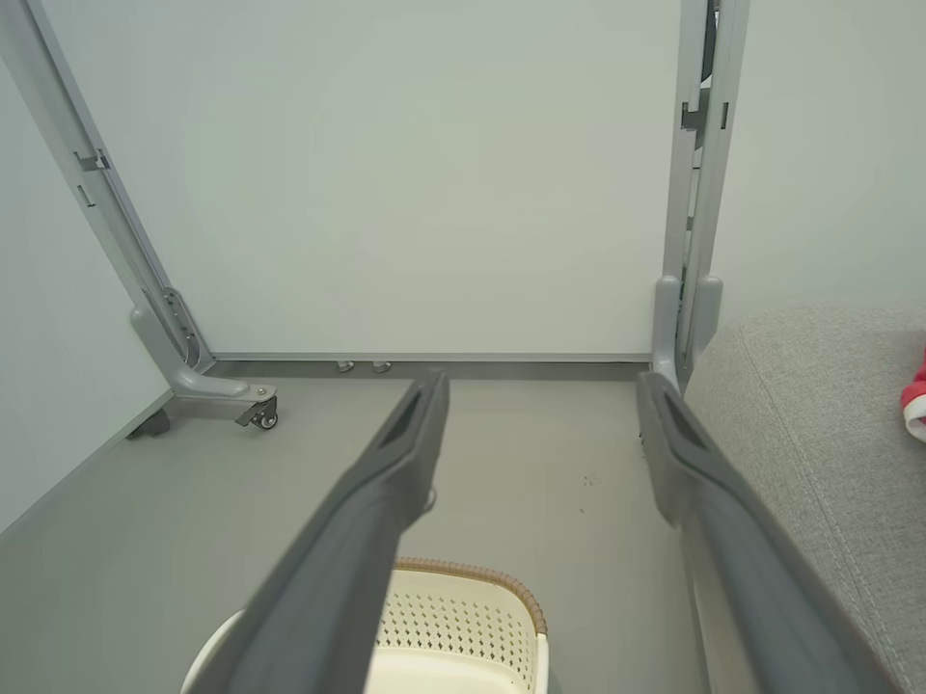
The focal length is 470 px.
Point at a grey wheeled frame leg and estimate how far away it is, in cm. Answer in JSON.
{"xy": [192, 384], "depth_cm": 88.8}
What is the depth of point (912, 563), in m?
0.25
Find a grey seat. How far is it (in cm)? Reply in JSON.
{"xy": [805, 369], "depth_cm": 39.1}
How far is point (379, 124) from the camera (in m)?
0.72
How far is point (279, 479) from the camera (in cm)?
80.5
